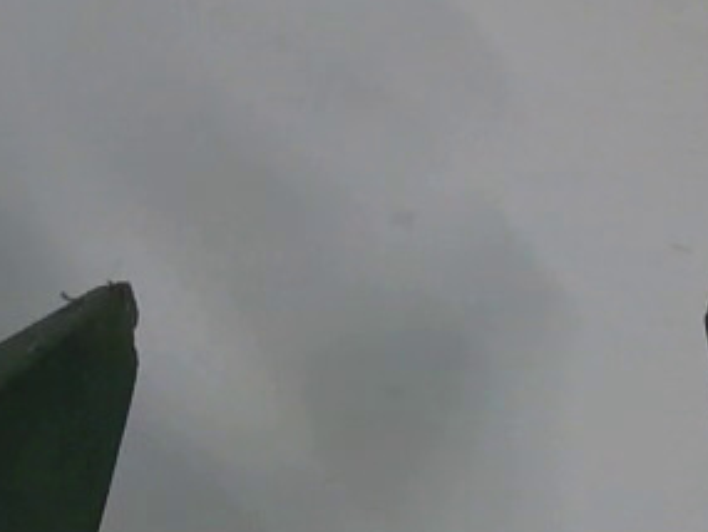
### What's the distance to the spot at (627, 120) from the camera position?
187 mm

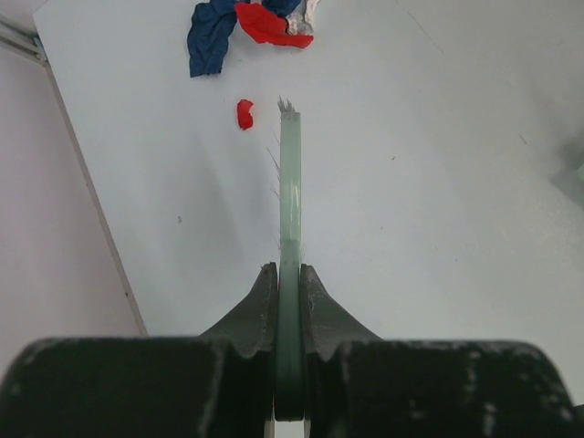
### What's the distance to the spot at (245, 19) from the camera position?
353 mm

